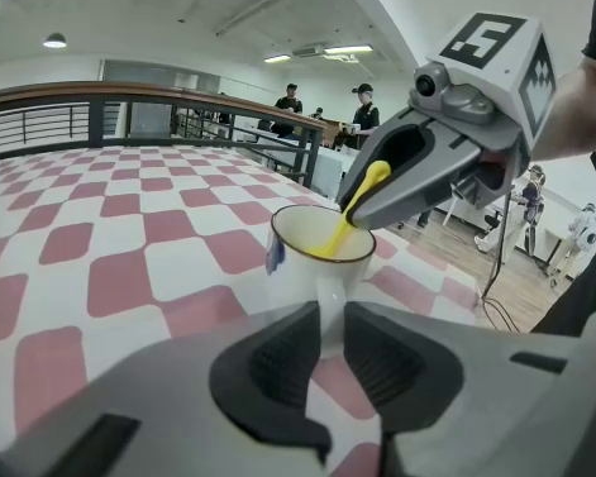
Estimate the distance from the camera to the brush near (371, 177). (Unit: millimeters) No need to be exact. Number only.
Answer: 123
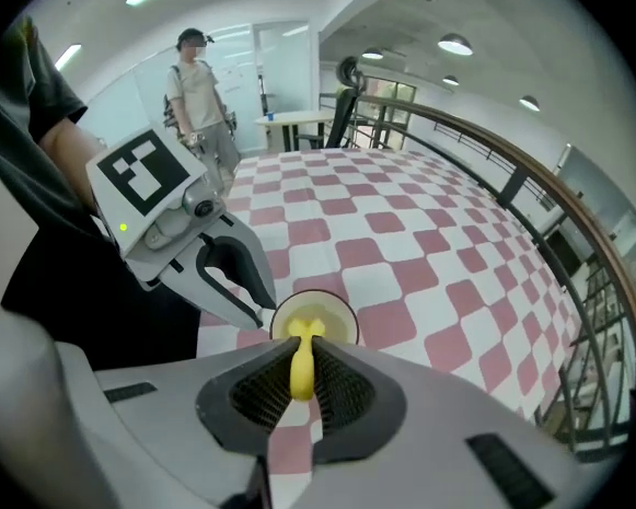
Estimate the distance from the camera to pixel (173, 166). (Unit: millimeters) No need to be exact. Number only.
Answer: 90
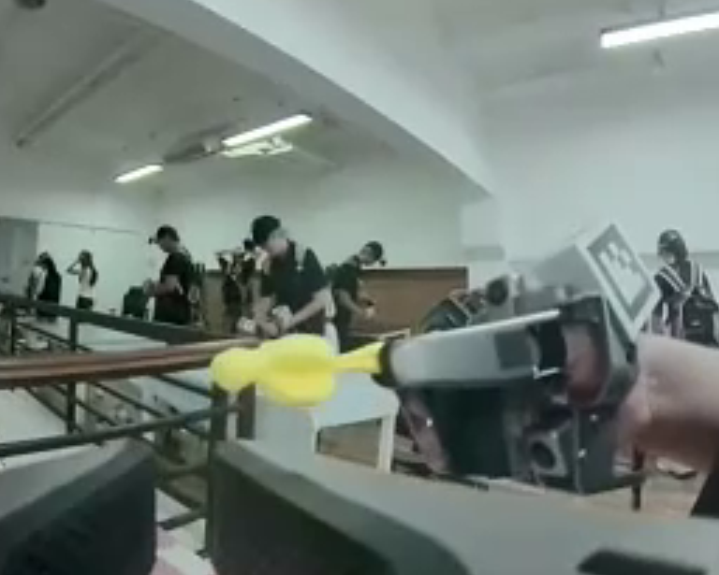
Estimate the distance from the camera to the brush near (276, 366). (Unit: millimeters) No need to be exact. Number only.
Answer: 182
